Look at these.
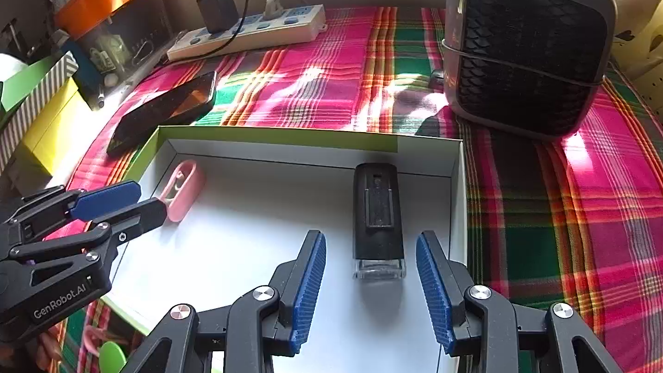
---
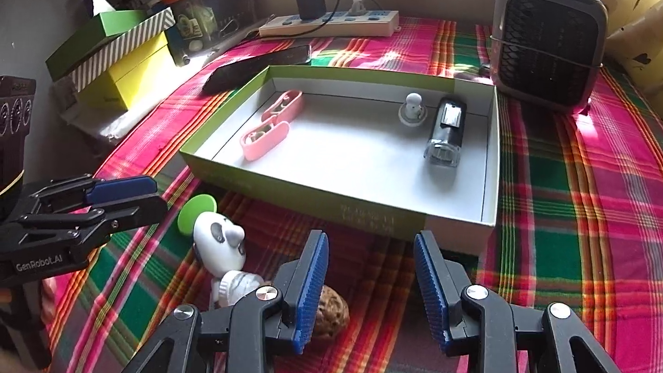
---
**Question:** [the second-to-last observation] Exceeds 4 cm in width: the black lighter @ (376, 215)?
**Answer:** No

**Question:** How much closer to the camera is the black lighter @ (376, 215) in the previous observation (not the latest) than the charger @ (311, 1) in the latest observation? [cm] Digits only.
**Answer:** 28.6

